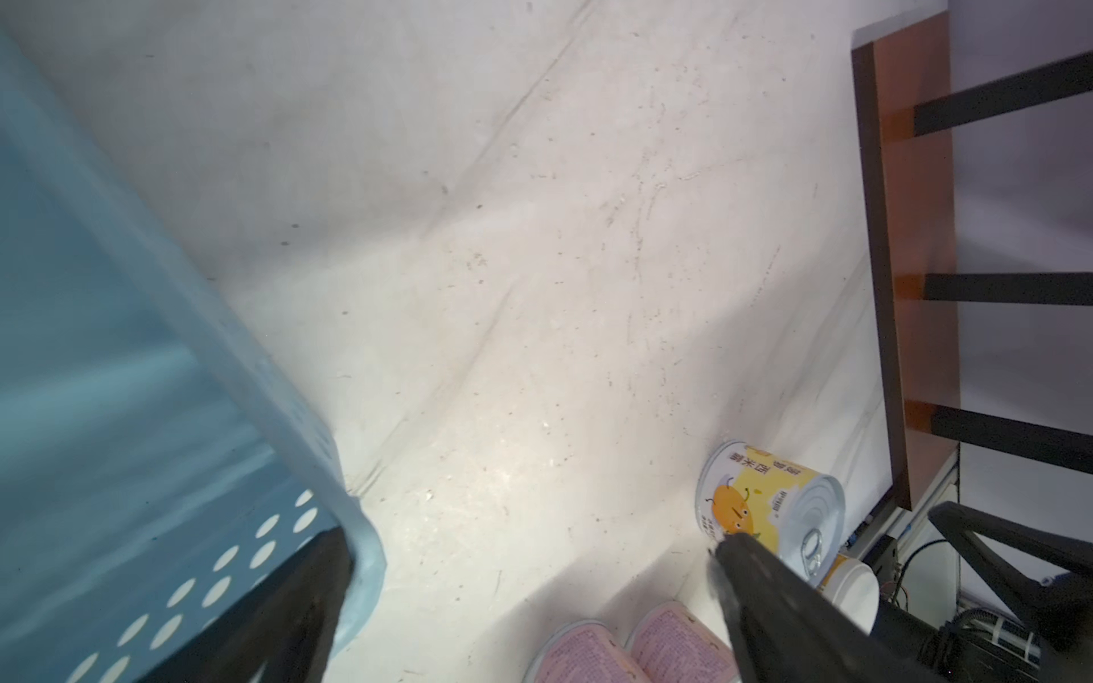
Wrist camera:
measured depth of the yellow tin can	23.9 centimeters
